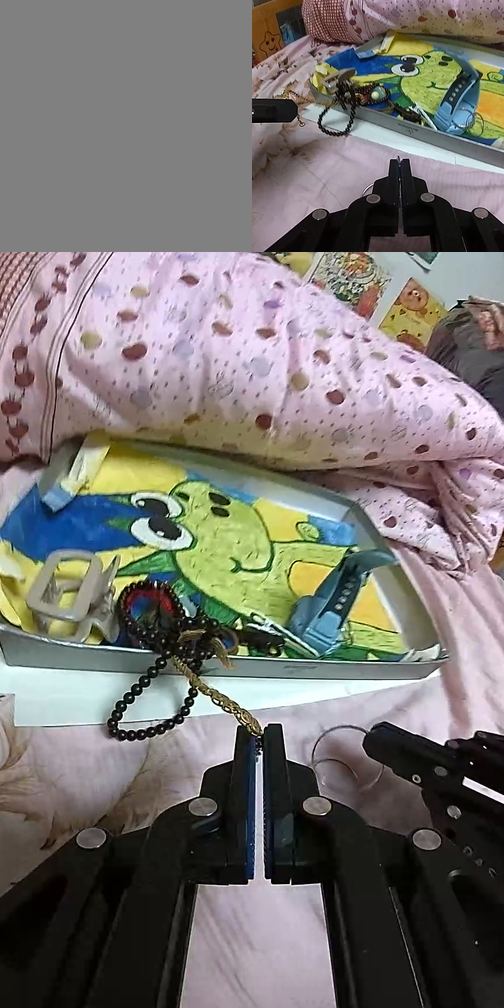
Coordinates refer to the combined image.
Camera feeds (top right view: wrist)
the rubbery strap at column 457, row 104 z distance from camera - 16.5 centimetres
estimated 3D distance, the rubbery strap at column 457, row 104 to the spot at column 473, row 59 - 20.7 centimetres
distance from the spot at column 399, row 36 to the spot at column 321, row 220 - 38.9 centimetres
